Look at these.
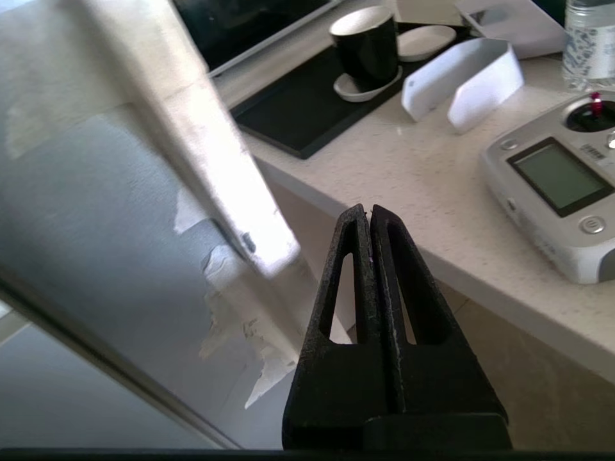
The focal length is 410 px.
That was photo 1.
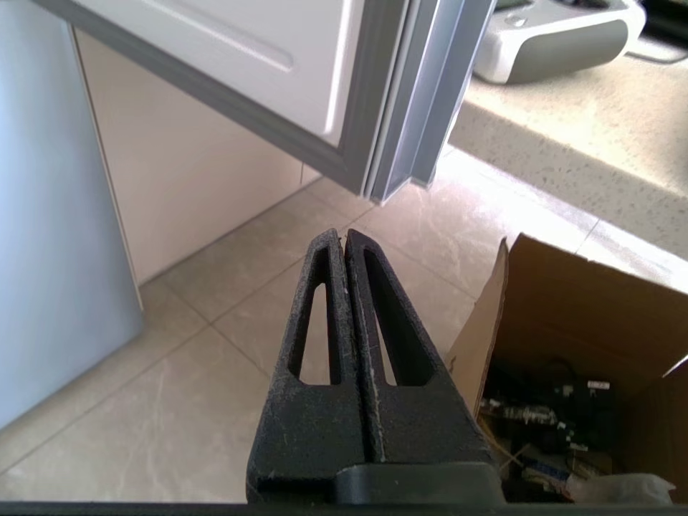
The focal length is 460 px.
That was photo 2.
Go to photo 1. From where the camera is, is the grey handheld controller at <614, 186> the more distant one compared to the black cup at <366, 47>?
no
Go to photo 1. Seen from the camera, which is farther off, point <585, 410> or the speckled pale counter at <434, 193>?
point <585, 410>
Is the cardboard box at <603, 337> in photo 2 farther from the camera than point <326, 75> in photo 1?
yes
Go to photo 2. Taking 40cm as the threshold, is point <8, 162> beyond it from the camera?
yes
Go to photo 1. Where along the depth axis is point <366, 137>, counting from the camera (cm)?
55.2cm
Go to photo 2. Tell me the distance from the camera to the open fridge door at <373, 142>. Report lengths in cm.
29.8cm
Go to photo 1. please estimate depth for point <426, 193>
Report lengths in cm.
43.0cm
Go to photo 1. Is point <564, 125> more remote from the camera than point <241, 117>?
no
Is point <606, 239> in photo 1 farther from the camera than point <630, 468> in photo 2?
no
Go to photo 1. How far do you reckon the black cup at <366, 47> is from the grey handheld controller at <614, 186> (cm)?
38.1cm
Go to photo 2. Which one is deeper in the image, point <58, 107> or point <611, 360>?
point <611, 360>
